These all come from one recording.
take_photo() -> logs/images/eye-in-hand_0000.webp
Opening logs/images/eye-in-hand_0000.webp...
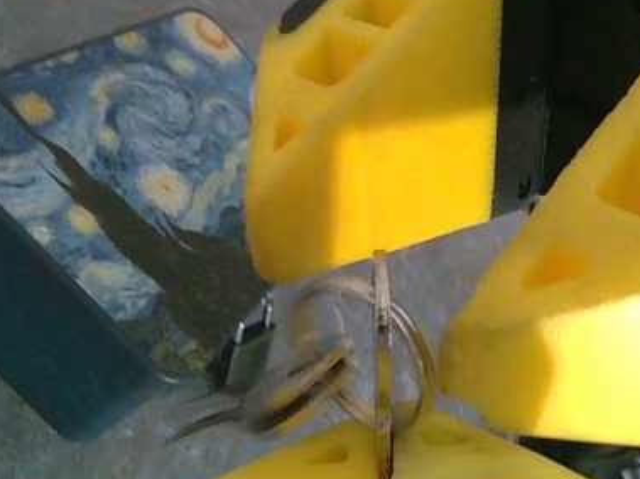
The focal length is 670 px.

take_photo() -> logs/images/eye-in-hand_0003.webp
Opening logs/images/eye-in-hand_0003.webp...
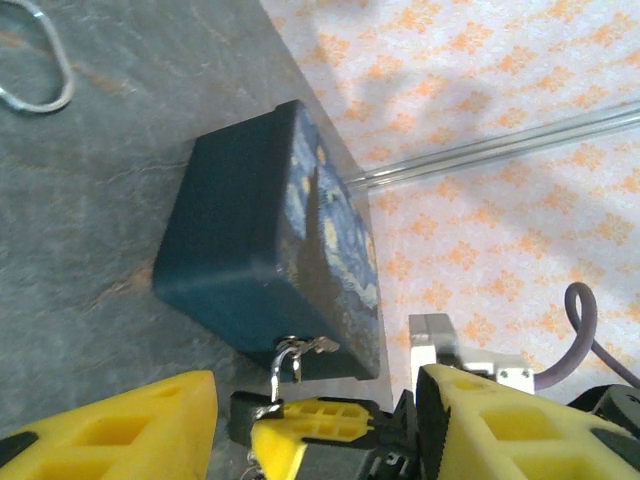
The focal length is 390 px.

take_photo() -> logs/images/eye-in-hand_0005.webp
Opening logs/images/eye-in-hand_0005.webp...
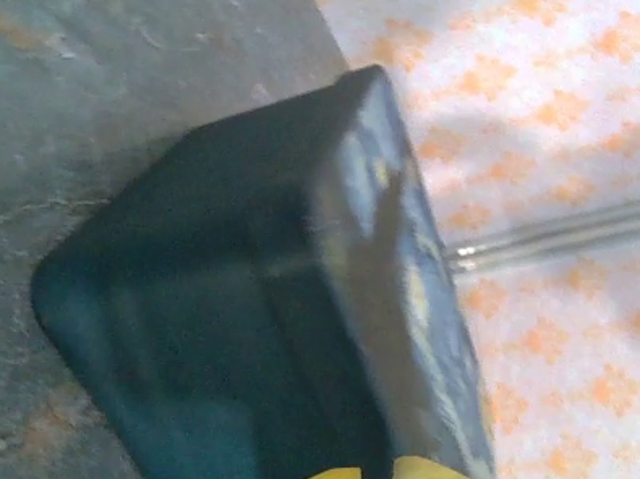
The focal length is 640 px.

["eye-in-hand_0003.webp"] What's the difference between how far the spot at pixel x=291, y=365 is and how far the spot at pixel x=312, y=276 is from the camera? 4.0 cm
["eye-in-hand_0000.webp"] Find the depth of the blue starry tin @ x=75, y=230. 23.5 cm
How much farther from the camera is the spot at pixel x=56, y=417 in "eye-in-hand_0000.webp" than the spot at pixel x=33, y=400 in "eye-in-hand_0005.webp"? 12.1 cm
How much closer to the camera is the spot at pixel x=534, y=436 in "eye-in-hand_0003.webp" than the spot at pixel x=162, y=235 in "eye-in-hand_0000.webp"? 18.9 cm
